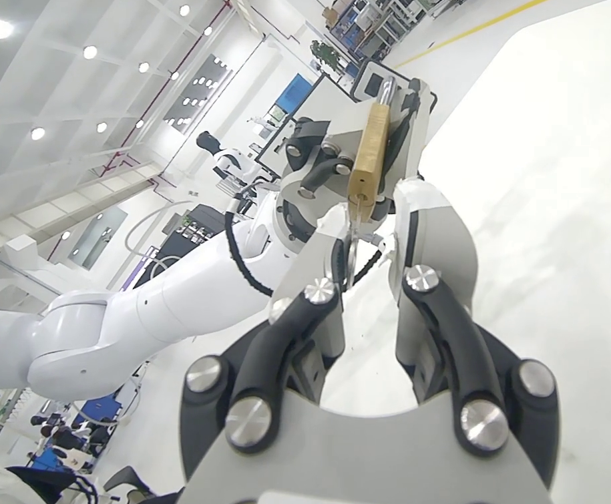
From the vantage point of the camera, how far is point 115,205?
5418 millimetres

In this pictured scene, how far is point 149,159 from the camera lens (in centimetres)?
559.8

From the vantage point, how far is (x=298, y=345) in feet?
0.280

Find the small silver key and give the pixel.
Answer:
(354, 251)

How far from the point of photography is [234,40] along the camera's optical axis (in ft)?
16.658

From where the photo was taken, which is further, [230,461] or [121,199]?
[121,199]

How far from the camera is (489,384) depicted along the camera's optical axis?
6.5cm

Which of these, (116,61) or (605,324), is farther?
(116,61)

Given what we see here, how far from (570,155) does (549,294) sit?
0.142 metres

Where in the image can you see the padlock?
(370,148)

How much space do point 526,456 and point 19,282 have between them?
5.389m

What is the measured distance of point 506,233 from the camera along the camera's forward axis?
0.924 ft

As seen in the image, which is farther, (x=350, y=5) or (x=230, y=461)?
(x=350, y=5)

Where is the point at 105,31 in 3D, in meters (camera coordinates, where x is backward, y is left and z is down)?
(-3.751, 2.462, -2.660)

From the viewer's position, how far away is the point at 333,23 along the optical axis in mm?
3977

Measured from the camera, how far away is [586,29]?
298 mm

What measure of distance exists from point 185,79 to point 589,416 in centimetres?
623.3

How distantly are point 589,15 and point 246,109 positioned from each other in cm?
554.7

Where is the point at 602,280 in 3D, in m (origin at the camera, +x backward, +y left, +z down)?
(-0.190, -0.203, 0.022)
